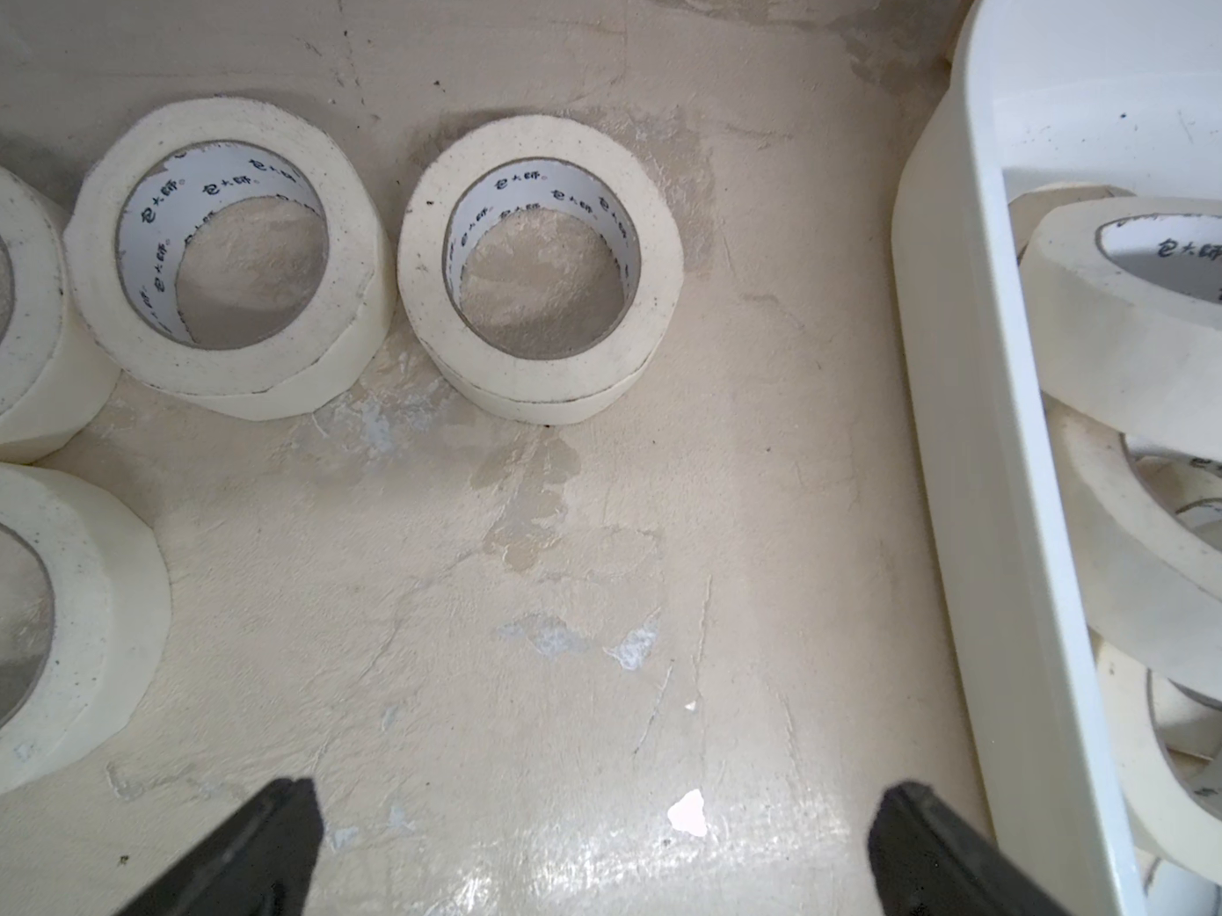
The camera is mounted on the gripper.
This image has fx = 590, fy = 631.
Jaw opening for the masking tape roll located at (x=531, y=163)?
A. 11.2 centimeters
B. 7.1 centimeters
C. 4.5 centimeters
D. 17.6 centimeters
A. 11.2 centimeters

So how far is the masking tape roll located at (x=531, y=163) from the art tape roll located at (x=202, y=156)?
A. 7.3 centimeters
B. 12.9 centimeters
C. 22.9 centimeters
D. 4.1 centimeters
B. 12.9 centimeters

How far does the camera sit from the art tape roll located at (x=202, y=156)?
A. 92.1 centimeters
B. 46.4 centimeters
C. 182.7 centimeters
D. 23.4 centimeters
D. 23.4 centimeters

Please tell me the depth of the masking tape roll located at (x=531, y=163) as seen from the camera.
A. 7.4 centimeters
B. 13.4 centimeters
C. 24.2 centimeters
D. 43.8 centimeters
C. 24.2 centimeters

